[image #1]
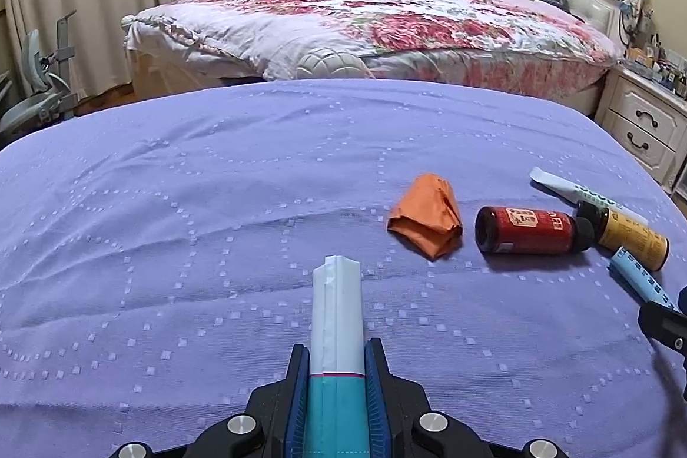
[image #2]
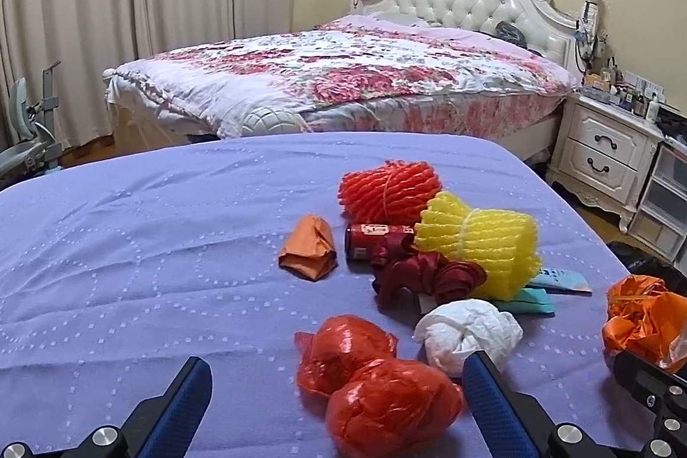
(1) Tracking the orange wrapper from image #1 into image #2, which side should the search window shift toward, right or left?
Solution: left
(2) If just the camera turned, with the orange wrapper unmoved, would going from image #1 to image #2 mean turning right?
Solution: yes
